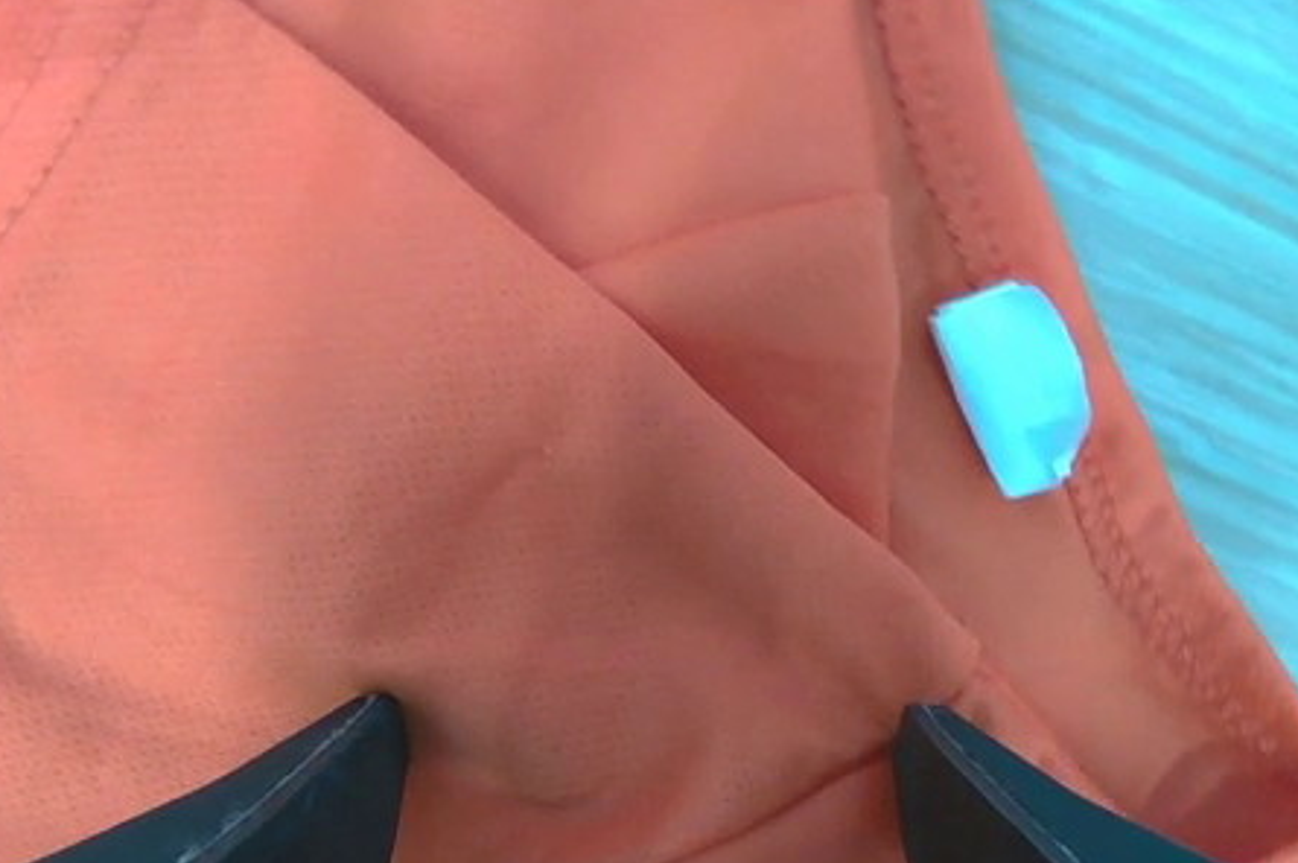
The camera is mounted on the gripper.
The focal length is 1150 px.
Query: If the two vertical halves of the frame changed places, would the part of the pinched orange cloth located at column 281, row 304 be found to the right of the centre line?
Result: yes
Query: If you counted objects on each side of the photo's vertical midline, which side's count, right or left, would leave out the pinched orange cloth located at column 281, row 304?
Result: right
